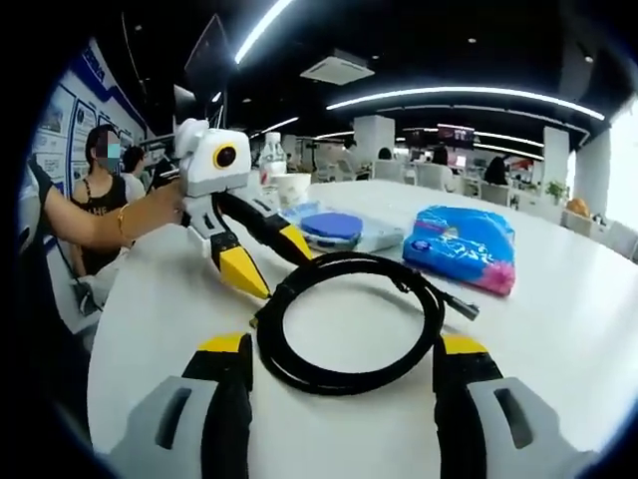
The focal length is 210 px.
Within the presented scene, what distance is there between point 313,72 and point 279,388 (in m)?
4.010

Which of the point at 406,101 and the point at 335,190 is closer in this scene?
the point at 335,190

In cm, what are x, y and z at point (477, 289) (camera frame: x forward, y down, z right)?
(18.5, 4.9, 14.5)

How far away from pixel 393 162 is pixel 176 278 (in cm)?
325.6

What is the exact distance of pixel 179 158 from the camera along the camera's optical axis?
159mm

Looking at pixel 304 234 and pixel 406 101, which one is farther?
pixel 406 101

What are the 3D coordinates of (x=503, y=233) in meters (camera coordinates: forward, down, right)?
(0.179, -0.011, 0.179)

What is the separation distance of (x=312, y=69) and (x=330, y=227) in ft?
12.172

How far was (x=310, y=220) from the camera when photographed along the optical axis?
0.340m

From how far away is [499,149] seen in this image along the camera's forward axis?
3.612 m

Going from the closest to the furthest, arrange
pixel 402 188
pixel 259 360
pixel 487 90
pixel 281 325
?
pixel 259 360, pixel 281 325, pixel 402 188, pixel 487 90

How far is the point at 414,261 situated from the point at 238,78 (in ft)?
15.447

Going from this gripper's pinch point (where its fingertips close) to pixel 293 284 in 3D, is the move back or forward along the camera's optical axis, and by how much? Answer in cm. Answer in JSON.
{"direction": "forward", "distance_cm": 4.4}

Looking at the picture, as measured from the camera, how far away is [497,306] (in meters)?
0.155

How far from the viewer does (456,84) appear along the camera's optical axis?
267.3 centimetres

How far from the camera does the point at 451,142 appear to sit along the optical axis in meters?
2.652

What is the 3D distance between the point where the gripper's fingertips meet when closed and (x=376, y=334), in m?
0.022

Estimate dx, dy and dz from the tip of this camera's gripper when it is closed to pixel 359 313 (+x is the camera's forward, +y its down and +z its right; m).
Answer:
(0.034, 0.001, 0.005)

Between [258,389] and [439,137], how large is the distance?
3566mm

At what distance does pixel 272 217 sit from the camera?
0.211 m

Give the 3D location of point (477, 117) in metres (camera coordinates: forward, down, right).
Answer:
(3.530, -2.950, 3.249)

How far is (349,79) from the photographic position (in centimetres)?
305.1

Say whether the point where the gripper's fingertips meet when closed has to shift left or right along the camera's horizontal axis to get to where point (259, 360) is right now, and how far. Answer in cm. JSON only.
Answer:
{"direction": "left", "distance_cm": 6.1}

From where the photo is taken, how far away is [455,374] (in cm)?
6.4

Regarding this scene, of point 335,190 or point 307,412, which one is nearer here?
point 307,412

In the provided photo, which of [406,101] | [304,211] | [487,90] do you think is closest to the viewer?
[304,211]

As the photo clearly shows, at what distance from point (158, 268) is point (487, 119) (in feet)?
18.789
